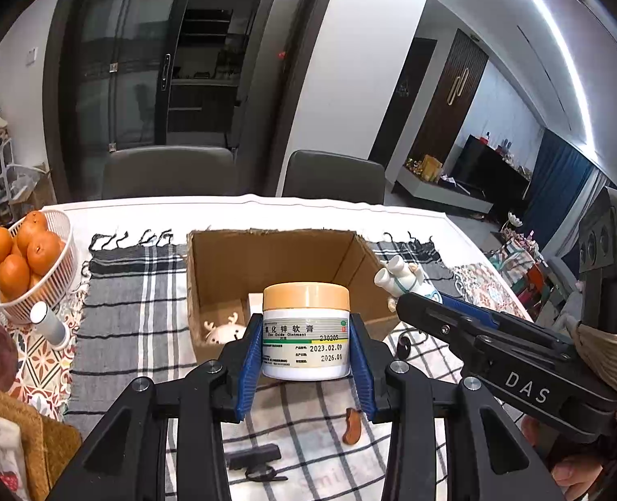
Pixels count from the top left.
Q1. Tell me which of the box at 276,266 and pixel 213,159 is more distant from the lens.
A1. pixel 213,159

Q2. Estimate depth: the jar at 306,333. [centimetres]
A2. about 9 centimetres

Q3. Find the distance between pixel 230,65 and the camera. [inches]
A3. about 100 inches

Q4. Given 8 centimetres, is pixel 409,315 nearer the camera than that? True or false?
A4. false

